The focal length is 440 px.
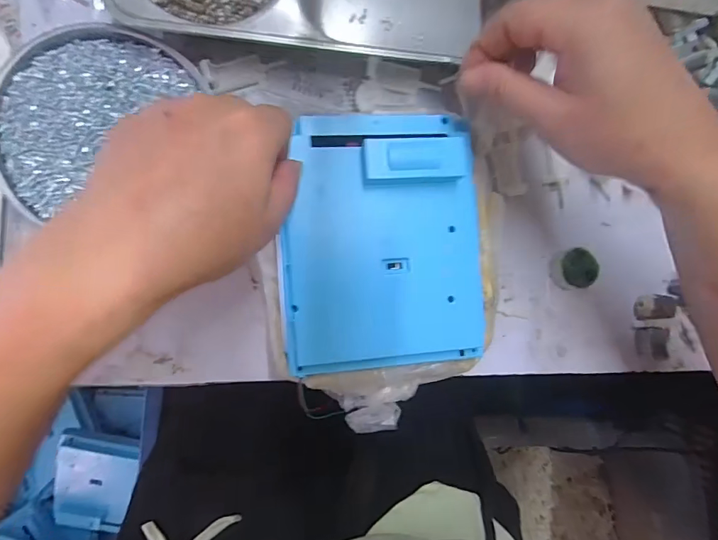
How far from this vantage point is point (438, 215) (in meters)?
0.28

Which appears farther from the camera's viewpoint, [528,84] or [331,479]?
[331,479]

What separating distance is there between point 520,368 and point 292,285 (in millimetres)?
204

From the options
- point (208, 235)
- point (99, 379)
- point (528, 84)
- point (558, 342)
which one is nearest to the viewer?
point (208, 235)

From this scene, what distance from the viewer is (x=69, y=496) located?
641 millimetres

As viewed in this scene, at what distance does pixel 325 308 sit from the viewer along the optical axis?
0.880 ft

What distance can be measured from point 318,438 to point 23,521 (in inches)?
23.04

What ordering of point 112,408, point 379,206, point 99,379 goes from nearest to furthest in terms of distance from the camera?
1. point 379,206
2. point 99,379
3. point 112,408

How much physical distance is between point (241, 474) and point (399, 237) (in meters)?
0.26

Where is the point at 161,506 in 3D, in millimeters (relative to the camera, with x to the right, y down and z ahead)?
(-177, 212, 393)

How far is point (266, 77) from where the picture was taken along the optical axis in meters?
0.31

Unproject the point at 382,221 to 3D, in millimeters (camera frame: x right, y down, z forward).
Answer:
(14, -30, 271)

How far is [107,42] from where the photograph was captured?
28.1 cm

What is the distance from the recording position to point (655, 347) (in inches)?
13.99

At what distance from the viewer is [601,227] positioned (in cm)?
36.3

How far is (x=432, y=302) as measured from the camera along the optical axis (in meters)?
0.28

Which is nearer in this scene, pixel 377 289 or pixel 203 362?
pixel 377 289

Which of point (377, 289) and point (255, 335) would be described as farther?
point (255, 335)

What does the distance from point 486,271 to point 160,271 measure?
211 millimetres

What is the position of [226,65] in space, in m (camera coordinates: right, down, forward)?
(-0.091, -0.141, 0.300)

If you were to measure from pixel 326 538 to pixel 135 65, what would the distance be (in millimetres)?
373

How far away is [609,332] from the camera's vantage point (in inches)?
14.41

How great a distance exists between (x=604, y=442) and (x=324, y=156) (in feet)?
2.33
